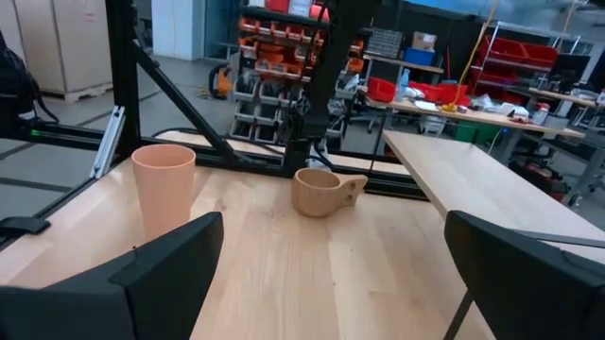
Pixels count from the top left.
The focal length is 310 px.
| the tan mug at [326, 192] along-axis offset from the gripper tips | 38.7 centimeters |
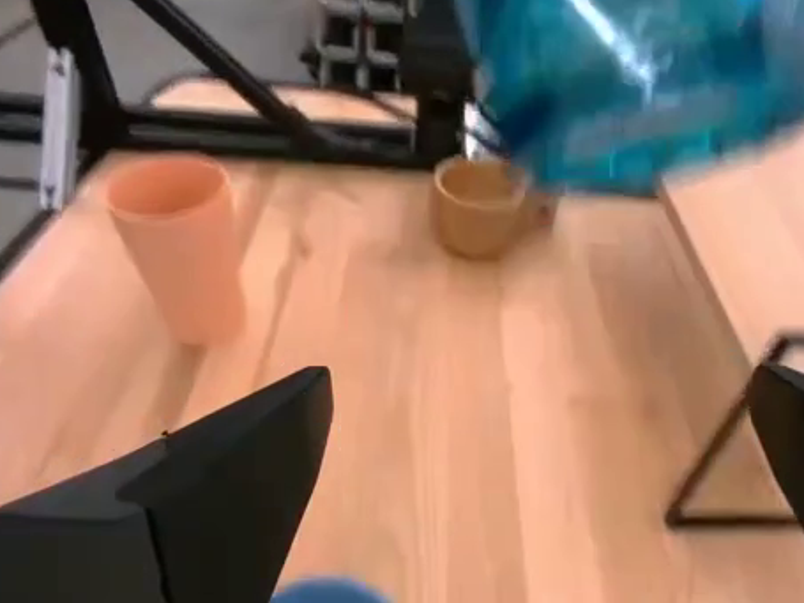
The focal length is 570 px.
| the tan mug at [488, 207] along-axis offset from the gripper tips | 41.4 centimeters |
